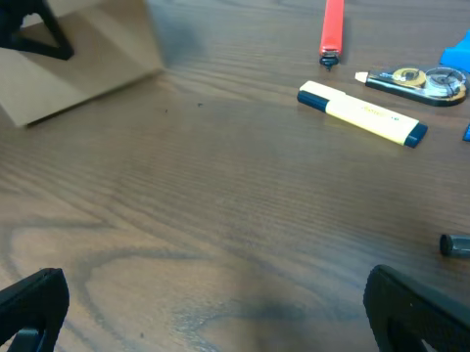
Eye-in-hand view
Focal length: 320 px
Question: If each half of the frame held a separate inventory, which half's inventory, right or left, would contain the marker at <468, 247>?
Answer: right

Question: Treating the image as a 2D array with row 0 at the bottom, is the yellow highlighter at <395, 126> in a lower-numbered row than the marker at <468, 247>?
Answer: no

